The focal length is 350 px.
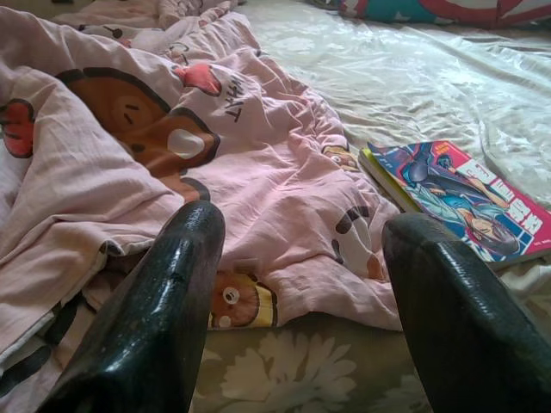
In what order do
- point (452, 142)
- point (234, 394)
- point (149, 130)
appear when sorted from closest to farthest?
point (234, 394)
point (149, 130)
point (452, 142)

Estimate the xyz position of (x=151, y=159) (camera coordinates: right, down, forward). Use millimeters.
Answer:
(-133, -50, 376)

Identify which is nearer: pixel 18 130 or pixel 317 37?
pixel 18 130

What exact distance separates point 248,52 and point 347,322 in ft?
1.663

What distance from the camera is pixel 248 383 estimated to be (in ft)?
0.836

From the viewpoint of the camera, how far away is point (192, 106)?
0.402 meters

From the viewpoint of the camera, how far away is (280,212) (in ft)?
0.998

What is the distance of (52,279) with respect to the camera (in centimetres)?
22.0

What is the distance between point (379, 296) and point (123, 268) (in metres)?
0.193

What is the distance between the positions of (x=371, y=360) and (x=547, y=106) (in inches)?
25.76

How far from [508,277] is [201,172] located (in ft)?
1.032

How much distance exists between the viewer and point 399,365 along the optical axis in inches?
10.81

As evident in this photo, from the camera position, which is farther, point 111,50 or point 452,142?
point 452,142

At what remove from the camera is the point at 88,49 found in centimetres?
35.6

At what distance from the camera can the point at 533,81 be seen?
2.441ft

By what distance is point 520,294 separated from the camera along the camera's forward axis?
304 millimetres

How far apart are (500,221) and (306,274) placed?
23.0 centimetres

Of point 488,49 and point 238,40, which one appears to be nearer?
point 238,40

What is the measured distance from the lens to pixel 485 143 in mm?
520

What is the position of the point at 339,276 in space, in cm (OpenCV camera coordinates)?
(4.9, 5.4, 26.5)

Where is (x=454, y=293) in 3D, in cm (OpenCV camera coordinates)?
(3.3, 1.6, 6.3)

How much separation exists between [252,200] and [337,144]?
0.529 ft

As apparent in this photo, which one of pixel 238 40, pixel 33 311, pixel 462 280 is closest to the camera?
pixel 462 280
